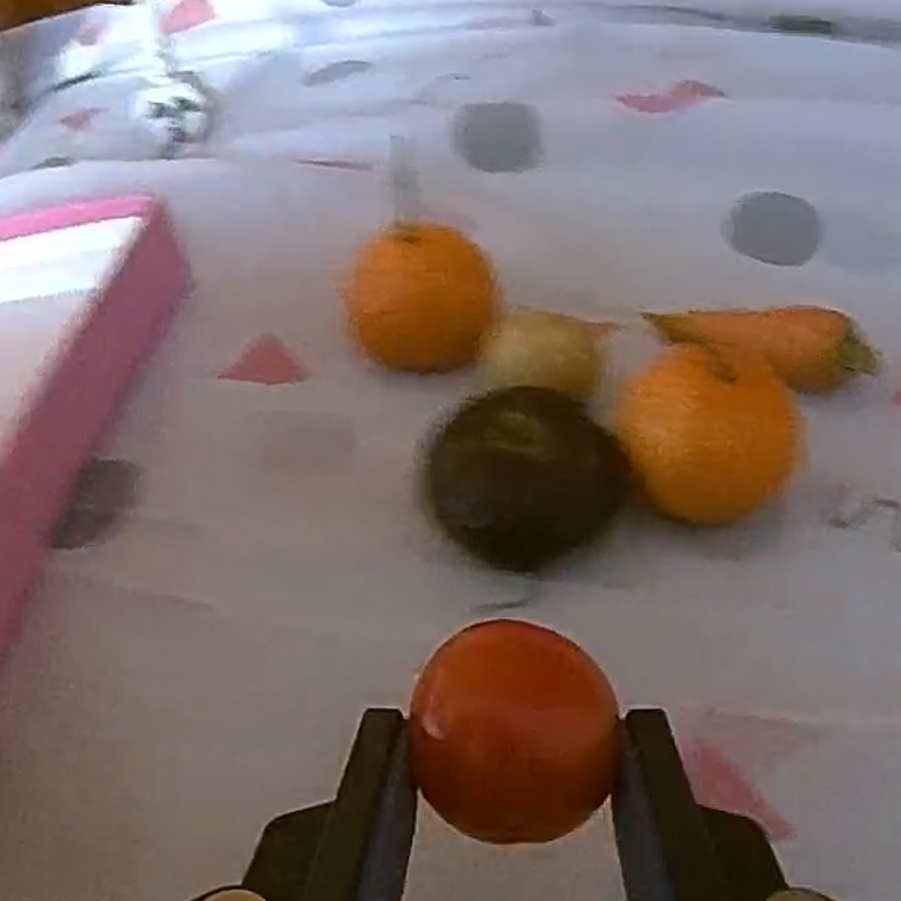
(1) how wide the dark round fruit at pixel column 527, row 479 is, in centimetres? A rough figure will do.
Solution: 4 centimetres
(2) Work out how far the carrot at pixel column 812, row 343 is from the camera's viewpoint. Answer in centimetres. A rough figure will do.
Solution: 21 centimetres
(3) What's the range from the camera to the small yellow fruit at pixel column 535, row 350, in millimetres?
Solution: 218 millimetres
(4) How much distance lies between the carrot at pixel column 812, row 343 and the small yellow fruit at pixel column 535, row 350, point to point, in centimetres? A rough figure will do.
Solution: 7 centimetres
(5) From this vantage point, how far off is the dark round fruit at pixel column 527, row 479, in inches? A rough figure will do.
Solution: 7 inches
